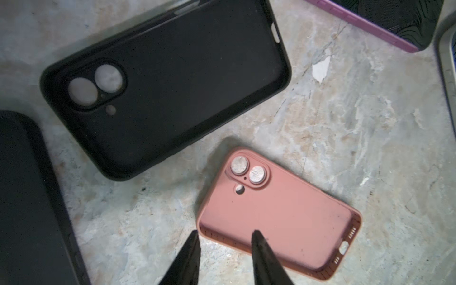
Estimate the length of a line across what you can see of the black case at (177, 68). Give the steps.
Real span ~ 15.3 cm
Opposite edges: (68, 130), (273, 14)
Span in the image = sqrt((273 - 68)**2 + (130 - 14)**2) = 236 px
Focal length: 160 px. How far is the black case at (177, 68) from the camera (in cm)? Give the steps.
Distance = focal length * real span / span in the image = 160 * 15.3 / 236 = 10.4 cm
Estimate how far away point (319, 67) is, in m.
0.13
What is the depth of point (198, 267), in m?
0.09
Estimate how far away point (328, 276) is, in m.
0.16
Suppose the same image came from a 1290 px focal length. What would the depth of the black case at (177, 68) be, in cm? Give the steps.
Distance = focal length * real span / span in the image = 1290 * 15.3 / 236 = 83.6 cm
